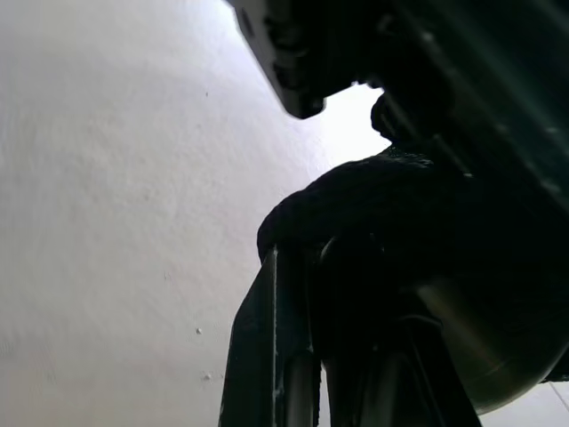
what is distance of the spot at [15, 377] to the camera
Close to 11.5 cm.

please estimate depth for the spot at [86, 158]
19.4 cm from the camera.

Estimate depth: the spot at [140, 164].
About 20.4 cm.

Say how far the spot at [69, 141] is from the spot at [73, 305].
Around 10.6 cm.

